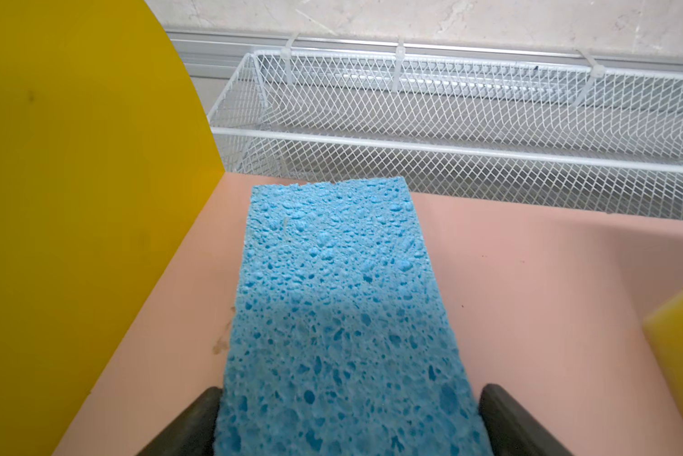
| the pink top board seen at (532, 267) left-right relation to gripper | Right. |
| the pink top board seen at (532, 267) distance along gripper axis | 5.2 centimetres. |
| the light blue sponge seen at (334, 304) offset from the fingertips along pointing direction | 1.7 centimetres. |
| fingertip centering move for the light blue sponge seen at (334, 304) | 0.6 centimetres left and 2.5 centimetres up. |
